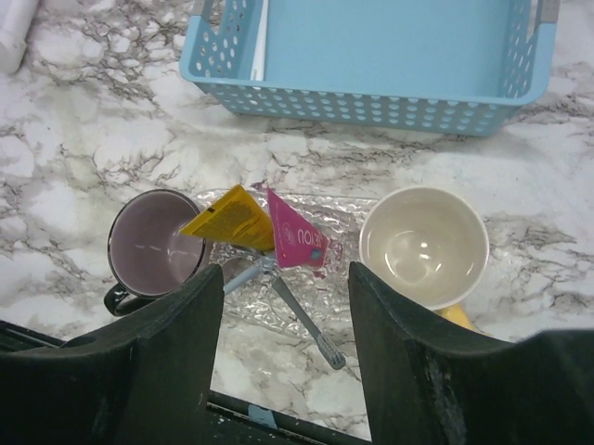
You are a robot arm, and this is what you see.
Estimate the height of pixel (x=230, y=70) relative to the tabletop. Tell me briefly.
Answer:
Its height is 1.5 cm.
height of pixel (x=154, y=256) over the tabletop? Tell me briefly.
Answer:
It's 3.6 cm up.
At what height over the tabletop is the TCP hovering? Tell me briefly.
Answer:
The tips are 20.3 cm up.
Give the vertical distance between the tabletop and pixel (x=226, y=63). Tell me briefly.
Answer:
Its height is 2.6 cm.
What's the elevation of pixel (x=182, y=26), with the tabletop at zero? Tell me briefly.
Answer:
Its height is 0.0 cm.
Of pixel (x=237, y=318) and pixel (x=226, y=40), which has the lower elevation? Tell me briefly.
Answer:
It's pixel (x=237, y=318).
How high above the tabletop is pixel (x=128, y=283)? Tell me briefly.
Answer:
It's 8.8 cm up.
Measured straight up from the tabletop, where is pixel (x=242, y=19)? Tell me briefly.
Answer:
It's 1.9 cm up.
